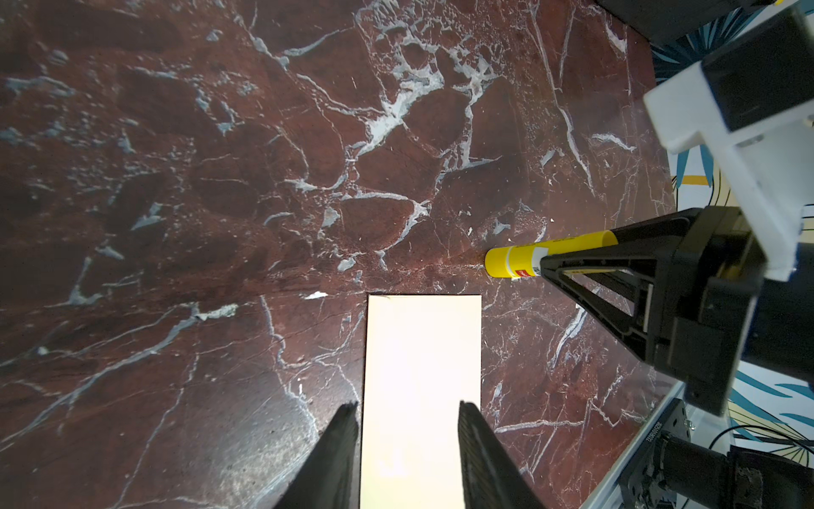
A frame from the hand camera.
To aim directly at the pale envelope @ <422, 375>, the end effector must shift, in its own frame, down.
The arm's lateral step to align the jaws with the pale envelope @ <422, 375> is 1.3 cm right.
